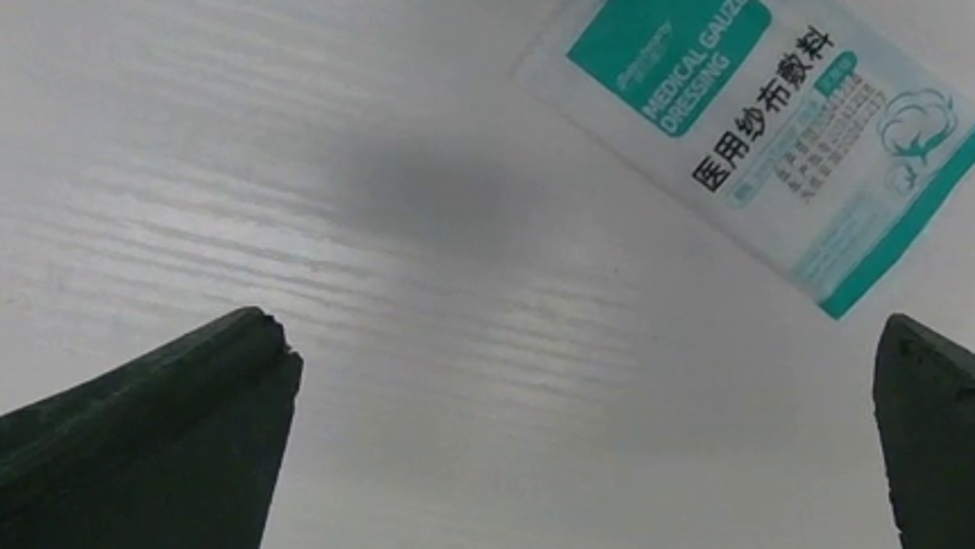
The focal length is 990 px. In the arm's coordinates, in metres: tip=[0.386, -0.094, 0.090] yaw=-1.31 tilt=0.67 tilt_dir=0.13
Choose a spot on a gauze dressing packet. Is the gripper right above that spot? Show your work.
Gauze dressing packet: at (699, 57)
Spot straight below the gripper: (558, 212)
Error right in the picture ≈ 0.031 m
Error up in the picture ≈ 0.035 m
Picture right, in the arm's axes = (cos(yaw), sin(yaw)) = (cos(-1.31), sin(-1.31)) = (0.258, -0.966)
Picture up, in the arm's axes = (-sin(yaw), cos(yaw)) = (0.966, 0.258)
Move = error right × picture right + error up × picture up = 0.031 × (0.258, -0.966) + 0.035 × (0.966, 0.258) = (0.042, -0.021) m
Target = tip + move = (0.386, -0.094) + (0.042, -0.021) = (0.428, -0.115) m
Length of the move = √(0.042² + (-0.021)²) = 0.047 m
Lined up (within 0.02 m)? 0.047 ≥ 0.02, so no
